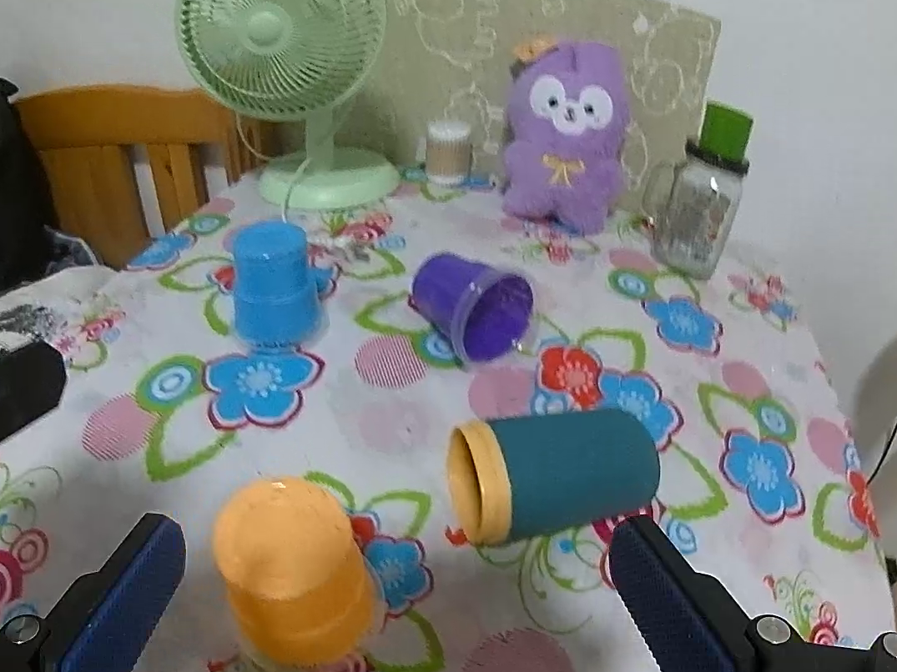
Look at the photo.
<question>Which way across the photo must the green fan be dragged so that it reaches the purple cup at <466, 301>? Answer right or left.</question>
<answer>right</answer>
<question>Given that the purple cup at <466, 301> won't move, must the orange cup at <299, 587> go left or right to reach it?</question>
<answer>right</answer>
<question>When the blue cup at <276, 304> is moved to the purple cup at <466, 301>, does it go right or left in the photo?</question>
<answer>right</answer>
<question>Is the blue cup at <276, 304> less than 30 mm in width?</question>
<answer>no</answer>
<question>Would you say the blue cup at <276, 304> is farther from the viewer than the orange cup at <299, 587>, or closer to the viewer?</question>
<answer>farther</answer>
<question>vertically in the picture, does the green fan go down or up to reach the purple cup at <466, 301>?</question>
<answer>down</answer>
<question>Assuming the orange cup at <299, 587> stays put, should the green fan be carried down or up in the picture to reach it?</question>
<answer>down</answer>
